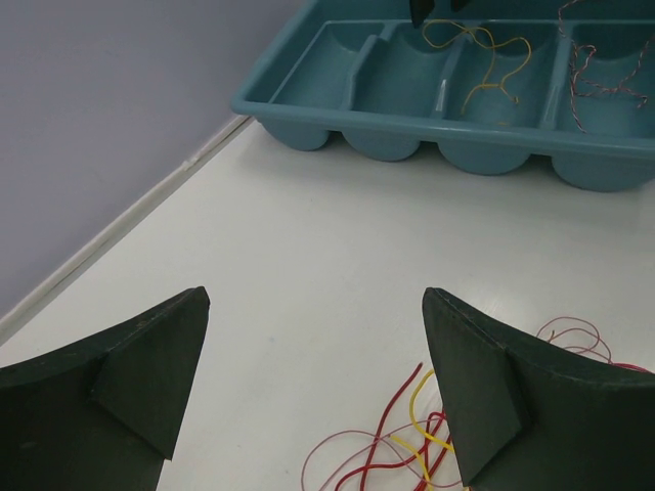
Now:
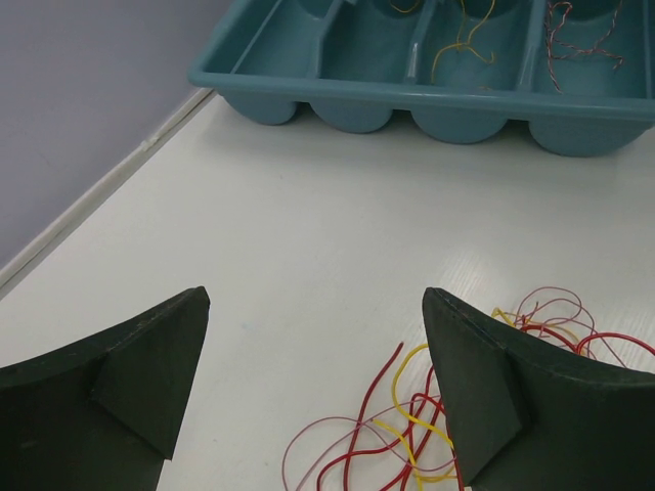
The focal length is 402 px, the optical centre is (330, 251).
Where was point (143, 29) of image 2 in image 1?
[193, 61]
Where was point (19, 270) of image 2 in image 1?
[67, 276]
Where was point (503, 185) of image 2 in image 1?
[524, 216]
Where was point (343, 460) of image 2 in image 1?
[360, 473]
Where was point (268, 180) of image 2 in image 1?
[299, 202]
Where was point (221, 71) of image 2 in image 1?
[260, 100]
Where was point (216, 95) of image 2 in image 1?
[254, 121]
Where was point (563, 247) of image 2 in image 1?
[582, 278]
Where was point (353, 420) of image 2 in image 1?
[371, 435]
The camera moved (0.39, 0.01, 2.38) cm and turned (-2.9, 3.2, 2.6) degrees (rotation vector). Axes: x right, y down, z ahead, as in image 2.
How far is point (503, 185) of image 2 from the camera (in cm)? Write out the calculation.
In image 1: (524, 216)
Lens distortion: small
Without the rotation = (524, 216) rotated by (2.9, -3.2, -2.6) degrees = (496, 188)
Shift in x = 496 - 503 = -7 px, too small to triangulate
Depth ~ 42.1 cm
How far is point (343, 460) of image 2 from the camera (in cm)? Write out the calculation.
In image 1: (360, 473)
Lens distortion: small
Without the rotation = (360, 473) rotated by (2.9, -3.2, -2.6) degrees = (346, 445)
Shift in y = 445 - 460 = -15 px
Pixels from centre = 445 - 251 = 194 px
Depth = (focal length * move down - pixels from centre * move ahead) / shift = (402 * 0.01 - 194 * 2.38) / (-15) = (4.02 - 461.72) / (-15) = -457.7 / (-15) = 30.5 cm
